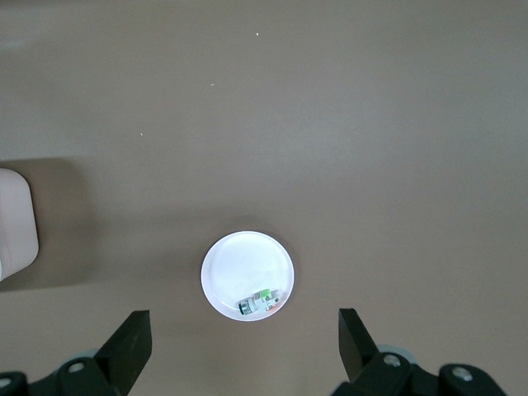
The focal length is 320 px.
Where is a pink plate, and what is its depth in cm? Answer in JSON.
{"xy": [239, 264], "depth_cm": 64.3}
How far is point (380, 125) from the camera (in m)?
0.63
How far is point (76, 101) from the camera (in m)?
0.61
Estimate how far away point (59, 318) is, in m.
0.65
